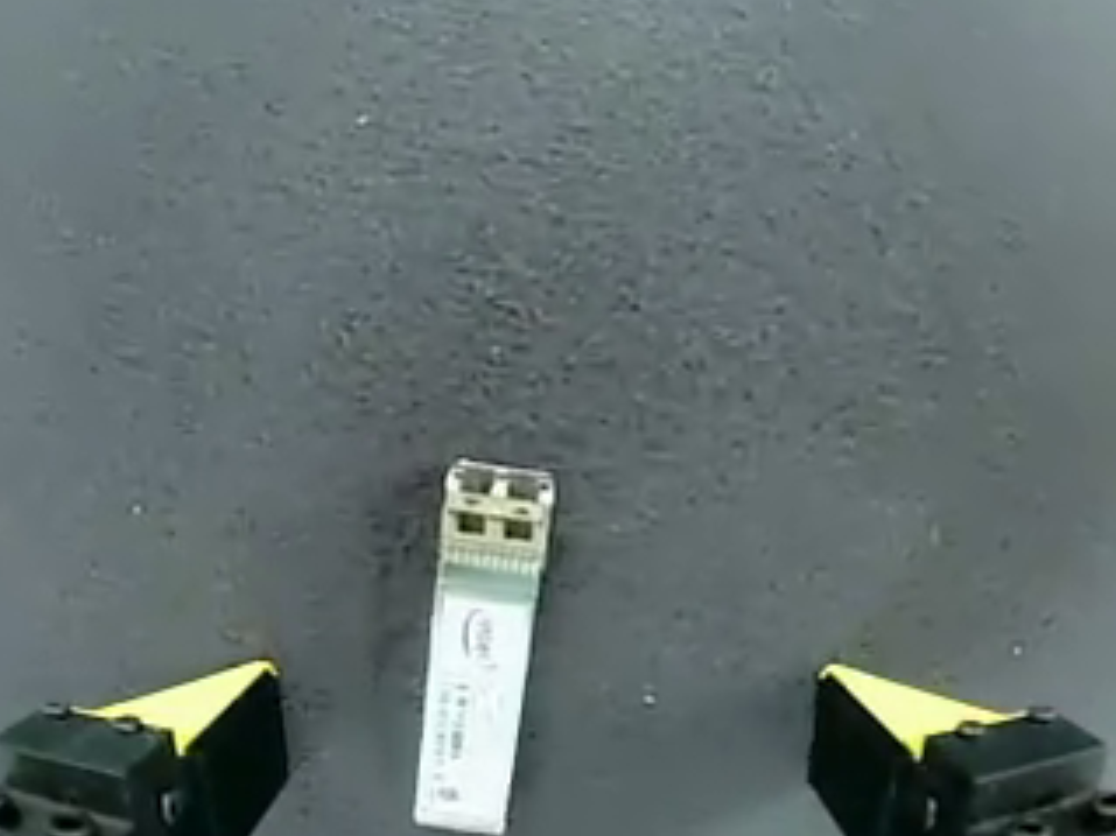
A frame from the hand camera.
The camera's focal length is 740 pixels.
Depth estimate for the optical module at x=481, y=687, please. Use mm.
95 mm

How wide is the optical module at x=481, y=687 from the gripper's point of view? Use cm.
1.3 cm

